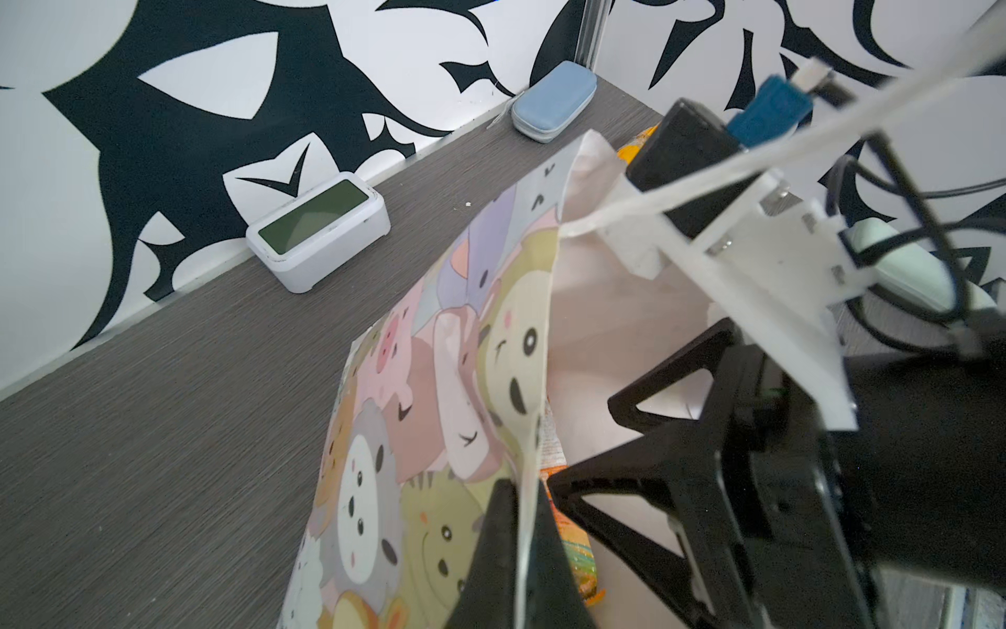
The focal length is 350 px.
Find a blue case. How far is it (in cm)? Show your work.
Pixel: (550, 106)
Edge pixels: (537, 83), (573, 119)
Span in the image = √((573 − 537)² + (119 − 83)²) = 51 px
Real span ≈ 8.2 cm
Depth = focal length × real span / span in the image = 350 × 8.2 / 51 = 56.3 cm
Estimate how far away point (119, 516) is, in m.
0.280
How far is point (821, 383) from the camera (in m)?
0.091
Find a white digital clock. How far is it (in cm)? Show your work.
Pixel: (326, 226)
Edge pixels: (266, 266), (373, 189)
Span in the image = √((373 − 266)² + (266 − 189)²) = 132 px
Real span ≈ 13.4 cm
Depth = focal length × real span / span in the image = 350 × 13.4 / 132 = 35.5 cm
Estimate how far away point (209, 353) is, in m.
0.349
